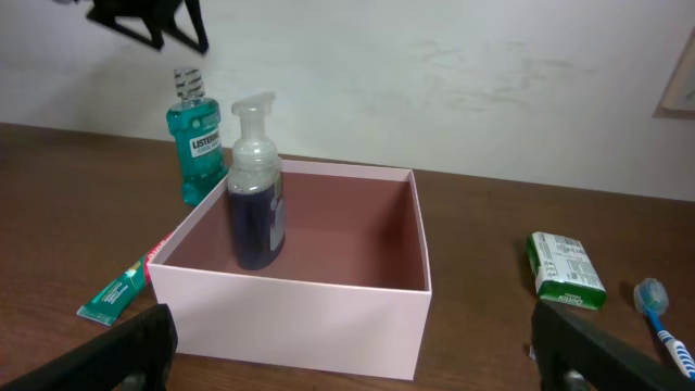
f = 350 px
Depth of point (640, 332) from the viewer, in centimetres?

around 32 centimetres

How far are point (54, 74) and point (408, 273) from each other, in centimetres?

around 78 centimetres

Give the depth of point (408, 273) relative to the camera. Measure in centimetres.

around 32 centimetres

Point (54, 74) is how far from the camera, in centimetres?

around 68 centimetres

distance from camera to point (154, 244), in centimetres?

around 41 centimetres

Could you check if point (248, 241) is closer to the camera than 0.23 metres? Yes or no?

no

